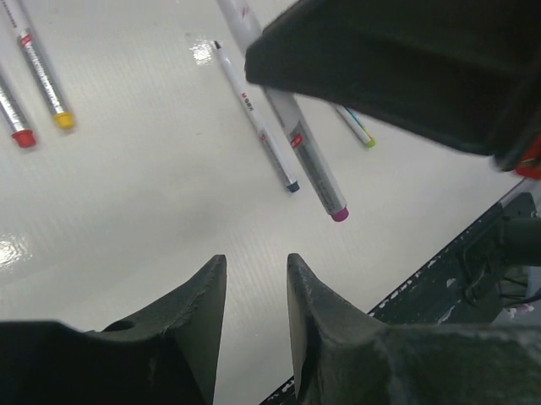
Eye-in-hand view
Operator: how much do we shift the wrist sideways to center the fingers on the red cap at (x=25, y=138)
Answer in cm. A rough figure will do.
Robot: left 13 centimeters
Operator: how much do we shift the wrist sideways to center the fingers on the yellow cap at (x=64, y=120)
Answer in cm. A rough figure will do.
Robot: left 12 centimeters
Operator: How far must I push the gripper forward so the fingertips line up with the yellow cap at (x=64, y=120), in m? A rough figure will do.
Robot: approx. 0.09 meters
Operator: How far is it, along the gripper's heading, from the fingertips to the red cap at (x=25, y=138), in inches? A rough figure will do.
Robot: approx. 3 inches
